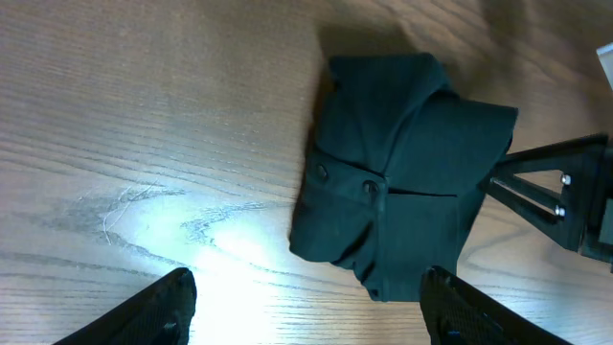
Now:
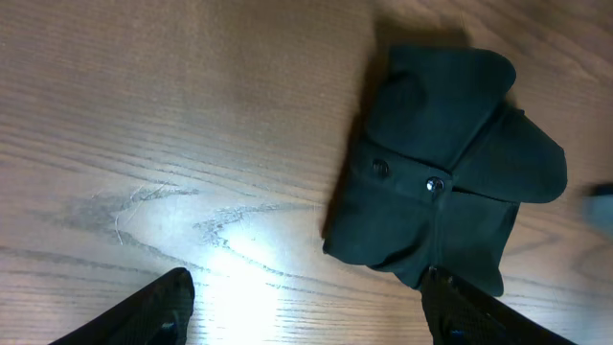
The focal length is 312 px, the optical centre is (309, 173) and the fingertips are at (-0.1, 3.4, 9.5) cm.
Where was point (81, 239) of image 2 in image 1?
[69, 240]
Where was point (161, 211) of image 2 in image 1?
[148, 211]
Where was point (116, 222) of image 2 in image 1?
[104, 223]
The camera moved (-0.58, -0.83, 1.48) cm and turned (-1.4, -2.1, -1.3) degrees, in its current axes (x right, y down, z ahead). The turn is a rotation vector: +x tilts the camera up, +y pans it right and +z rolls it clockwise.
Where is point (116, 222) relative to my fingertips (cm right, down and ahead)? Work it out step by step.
Same point in image 1: (104, 223)
Lens distortion: small
Corrected for the turn = (104, 223) rotated by (1.4, 2.1, 1.3) degrees = (120, 210)
Disparity in y = 210 - 222 = -12 px
Pixels from centre = 210 - 173 = 37 px
Depth = (focal length * move down - pixels from centre * move ahead) / disparity = (312 * (-0.83) - 37 * 1.48) / (-12) = (-258.96 - 54.76) / (-12) = -313.72 / (-12) = 26.1 cm
Right of the camera ≈ -16.3 cm
Down from the camera ≈ 4.2 cm
Offset = (right, down, depth) - fingertips = (-16.3, 4.2, 26.1) - (-0.1, 3.4, 9.5) = (-16.2, 0.8, 16.6) cm
Between the fingers? no
